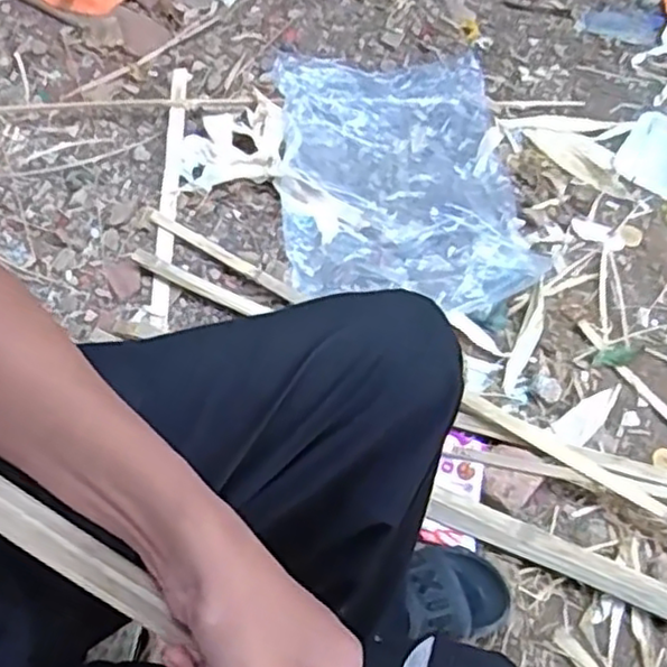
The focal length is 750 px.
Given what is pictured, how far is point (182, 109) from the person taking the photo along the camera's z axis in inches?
48.49

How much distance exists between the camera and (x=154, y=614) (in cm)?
34.3

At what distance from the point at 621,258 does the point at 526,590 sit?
1.766 ft

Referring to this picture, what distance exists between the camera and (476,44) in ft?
4.559

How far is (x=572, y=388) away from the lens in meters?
1.020

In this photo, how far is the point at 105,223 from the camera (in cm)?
111.9

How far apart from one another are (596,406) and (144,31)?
3.293ft

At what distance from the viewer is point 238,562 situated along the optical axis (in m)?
0.322

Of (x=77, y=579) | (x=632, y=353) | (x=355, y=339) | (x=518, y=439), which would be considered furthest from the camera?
(x=632, y=353)

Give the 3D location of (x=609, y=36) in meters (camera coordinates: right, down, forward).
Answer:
(0.503, -0.540, 1.416)

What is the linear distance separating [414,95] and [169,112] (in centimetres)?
40.9

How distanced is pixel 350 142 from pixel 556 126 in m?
0.353

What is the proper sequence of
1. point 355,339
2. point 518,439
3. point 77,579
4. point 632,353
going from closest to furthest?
point 77,579 → point 355,339 → point 518,439 → point 632,353

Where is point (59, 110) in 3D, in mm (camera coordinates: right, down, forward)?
(-449, -362, 1232)

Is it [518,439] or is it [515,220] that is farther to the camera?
[515,220]

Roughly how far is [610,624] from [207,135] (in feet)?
2.970

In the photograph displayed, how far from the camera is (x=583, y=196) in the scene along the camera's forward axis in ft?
3.951

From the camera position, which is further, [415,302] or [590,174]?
[590,174]

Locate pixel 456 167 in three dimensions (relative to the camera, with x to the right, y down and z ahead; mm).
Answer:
(193, -258, 1199)

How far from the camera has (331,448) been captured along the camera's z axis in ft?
1.535

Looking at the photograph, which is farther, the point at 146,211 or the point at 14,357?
the point at 146,211

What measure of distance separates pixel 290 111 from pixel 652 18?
2.377 feet

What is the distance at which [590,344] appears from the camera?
105.5cm
